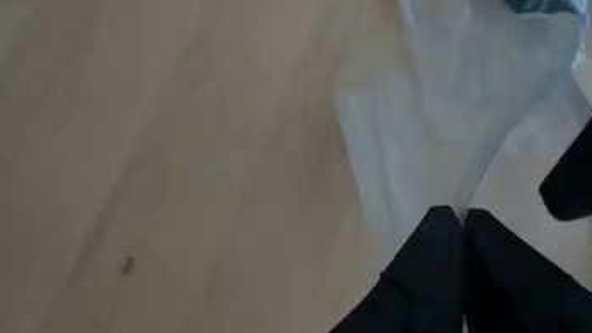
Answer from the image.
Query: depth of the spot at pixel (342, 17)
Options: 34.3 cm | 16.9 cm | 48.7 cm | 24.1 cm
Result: 24.1 cm
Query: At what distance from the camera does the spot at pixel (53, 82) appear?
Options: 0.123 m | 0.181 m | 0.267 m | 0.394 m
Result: 0.181 m
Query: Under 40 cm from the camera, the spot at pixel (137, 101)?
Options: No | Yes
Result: Yes
